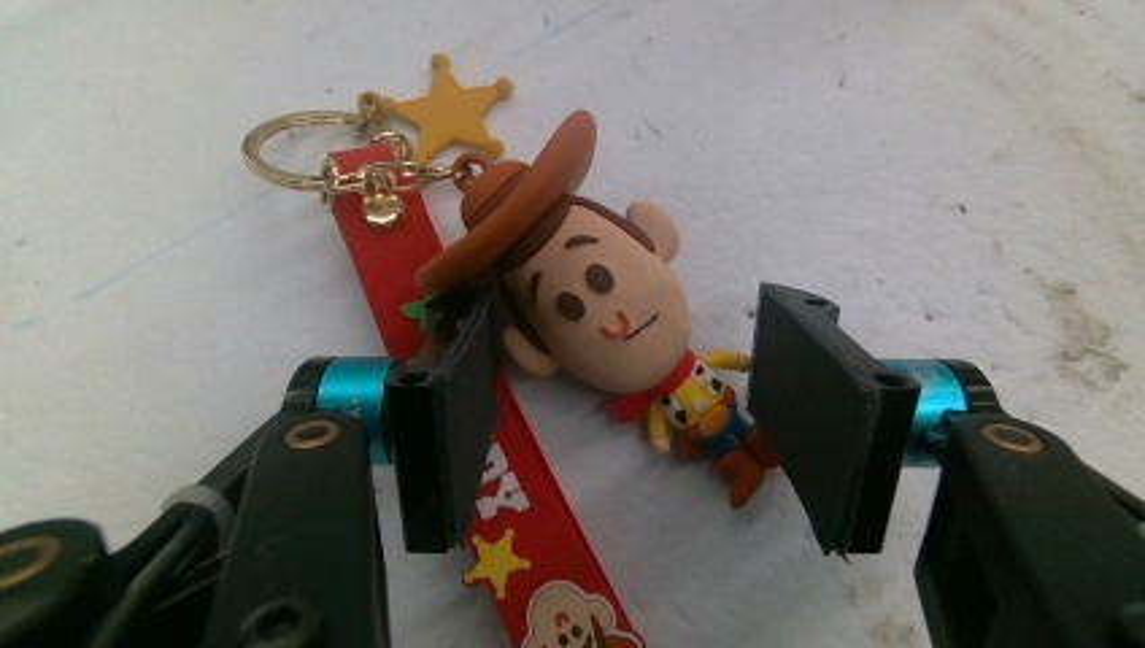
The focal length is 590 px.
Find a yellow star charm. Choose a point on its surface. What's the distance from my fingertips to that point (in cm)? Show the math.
Where the fingertips would meet: at (626, 357), depth ≈ 11.2 cm
Yellow star charm: at (441, 114), depth ≈ 13.0 cm
Ahead = object depth − fingertip depth = 13.0 − 11.2 = 1.8 cm
Right of the fingertips ≈ -3.9 cm
Down from the fingertips ≈ -5.3 cm
Total distance = √(ahead² + right² + down²) = √(1.8² + (-3.9)² + (-5.3)²) = 6.8 cm
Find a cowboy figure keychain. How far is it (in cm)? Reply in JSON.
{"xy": [608, 317], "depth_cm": 9.9}
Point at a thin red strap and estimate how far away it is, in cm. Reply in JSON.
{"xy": [522, 538], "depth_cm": 9.9}
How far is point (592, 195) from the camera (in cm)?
12.4
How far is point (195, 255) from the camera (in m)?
0.12
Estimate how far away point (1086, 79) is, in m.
0.14
